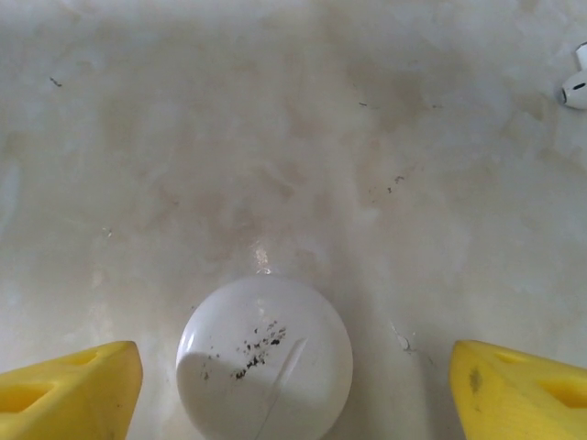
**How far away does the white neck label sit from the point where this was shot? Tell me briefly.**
I don't see a white neck label.

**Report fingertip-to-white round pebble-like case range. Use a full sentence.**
From the fingertips, the distance to the white round pebble-like case comes to 0.9 cm.

